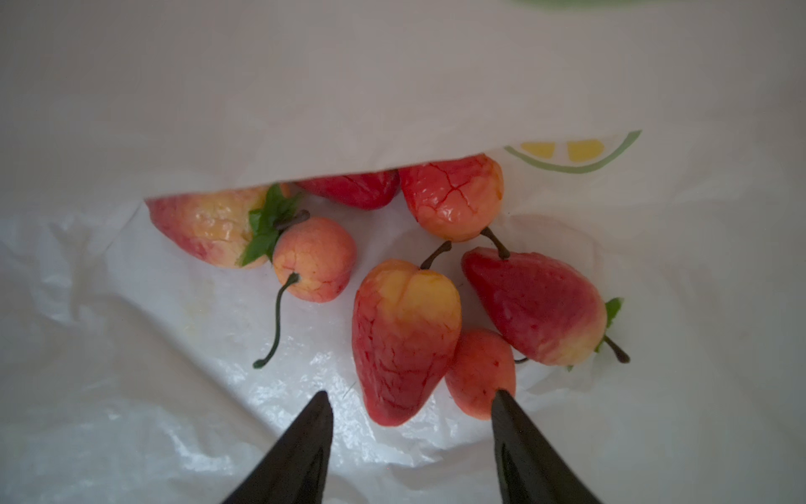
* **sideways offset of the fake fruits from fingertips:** 0.1 cm left
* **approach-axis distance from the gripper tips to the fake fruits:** 2.7 cm
